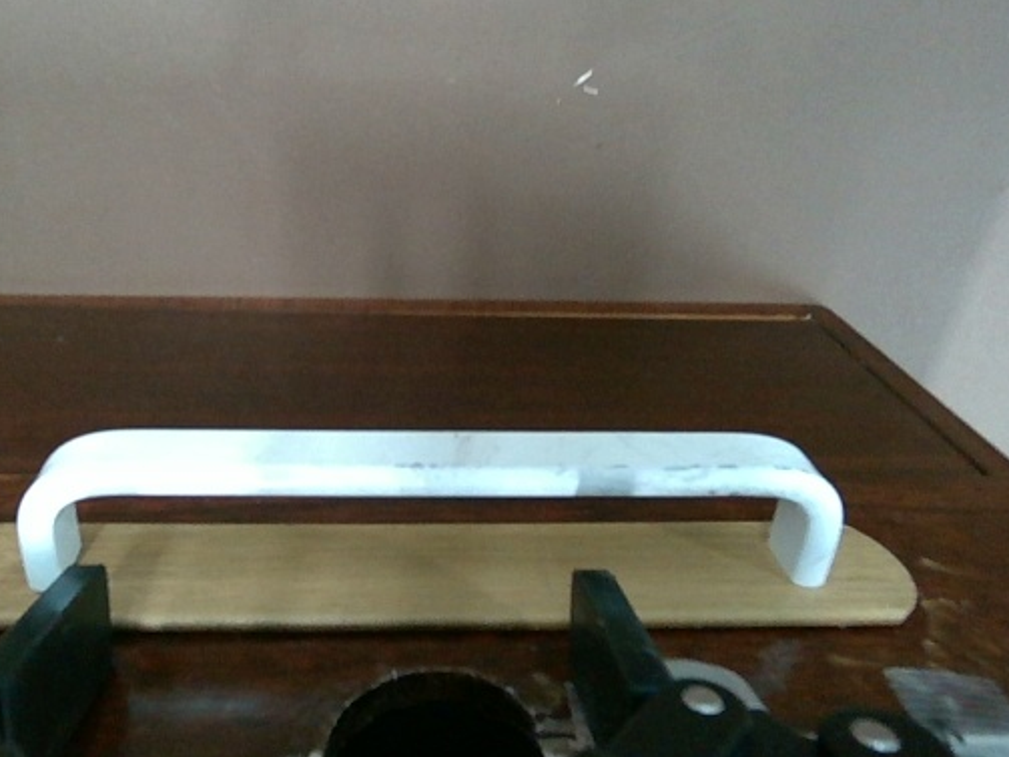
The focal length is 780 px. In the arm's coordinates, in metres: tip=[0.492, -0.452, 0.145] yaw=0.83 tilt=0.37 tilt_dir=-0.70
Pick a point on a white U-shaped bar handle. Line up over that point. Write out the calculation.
White U-shaped bar handle: at (115, 460)
Spot straight below the gripper: (342, 612)
Gap right in the image ~ -0.044 m
Gap up in the image ~ 0.036 m
Image right, in the arm's axes = (cos(yaw), sin(yaw)) = (cos(0.83), sin(0.83)) = (0.675, 0.738)
Image up, in the arm's axes = (-sin(yaw), cos(yaw)) = (-0.738, 0.675)
Move = gap right * image right + gap up * image up = -0.044 * (0.675, 0.738) + 0.036 * (-0.738, 0.675) = (-0.056, -0.008) m
Target = tip + move = (0.492, -0.452) + (-0.056, -0.008) = (0.436, -0.460) m
Distance to move = sqrt((-0.056)**2 + (-0.008)**2) = 0.057 m
Lined up before the move (within 0.02 m)? 0.057 >= 0.02, so no
